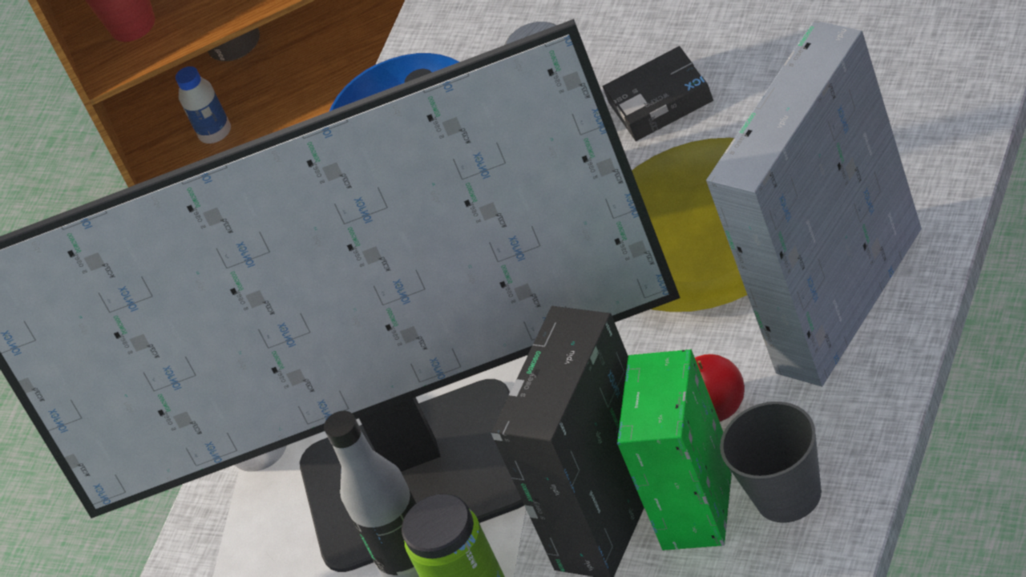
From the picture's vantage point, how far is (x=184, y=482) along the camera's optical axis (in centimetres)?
332.7

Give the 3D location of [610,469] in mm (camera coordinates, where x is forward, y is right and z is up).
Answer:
(3216, 89, -166)

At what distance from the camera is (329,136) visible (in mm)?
3067

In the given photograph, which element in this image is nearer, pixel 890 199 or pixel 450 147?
pixel 450 147

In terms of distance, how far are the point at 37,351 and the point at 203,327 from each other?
0.497 feet

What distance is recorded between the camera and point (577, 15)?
12.373ft

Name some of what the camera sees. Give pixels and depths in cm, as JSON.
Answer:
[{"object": "box", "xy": [675, 449], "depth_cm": 313.6}]

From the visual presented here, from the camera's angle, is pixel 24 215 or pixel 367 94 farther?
pixel 24 215

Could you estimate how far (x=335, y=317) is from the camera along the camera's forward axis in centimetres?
322.1

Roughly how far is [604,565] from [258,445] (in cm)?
35.2

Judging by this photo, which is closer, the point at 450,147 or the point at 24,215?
the point at 450,147

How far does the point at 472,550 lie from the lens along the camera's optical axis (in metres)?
3.180

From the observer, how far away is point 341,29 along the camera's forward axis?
460.1cm

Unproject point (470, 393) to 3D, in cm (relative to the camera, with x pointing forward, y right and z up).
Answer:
(343.9, -4.2, -10.3)

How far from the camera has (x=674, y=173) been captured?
3558 mm

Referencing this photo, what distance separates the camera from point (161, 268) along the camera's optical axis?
313.1cm

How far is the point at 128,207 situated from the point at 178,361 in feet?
0.658

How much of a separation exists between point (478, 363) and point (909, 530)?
92.2 centimetres
